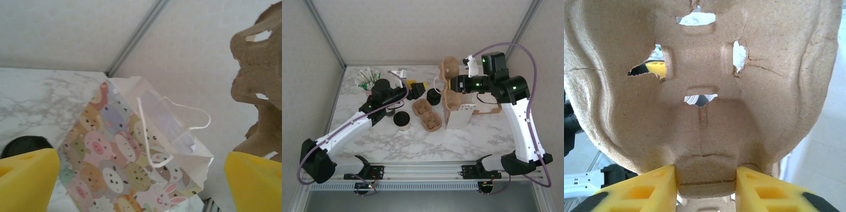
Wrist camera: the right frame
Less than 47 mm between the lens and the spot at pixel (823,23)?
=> Nope.
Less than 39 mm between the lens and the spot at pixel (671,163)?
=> Nope.
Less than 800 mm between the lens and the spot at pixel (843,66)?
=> Yep.
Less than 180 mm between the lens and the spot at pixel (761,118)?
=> Yep.
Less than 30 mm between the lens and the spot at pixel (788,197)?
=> Nope.
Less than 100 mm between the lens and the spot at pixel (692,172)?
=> Yep.
